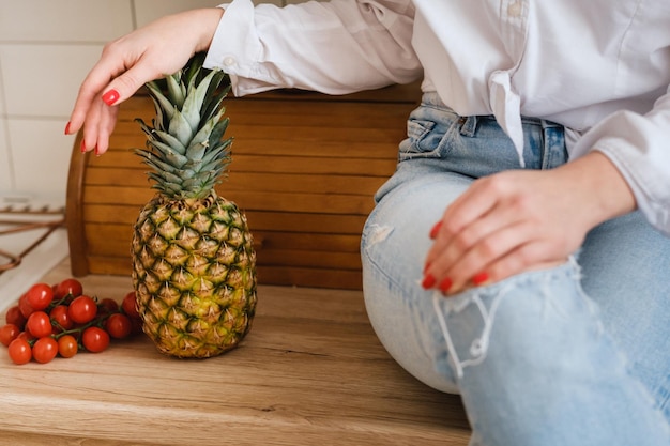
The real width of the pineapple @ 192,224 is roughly 10.1 cm.
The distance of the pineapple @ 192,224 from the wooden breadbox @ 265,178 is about 21.3 cm.
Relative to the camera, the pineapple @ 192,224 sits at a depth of 106.8 cm.
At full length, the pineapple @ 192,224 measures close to 26.7 cm.
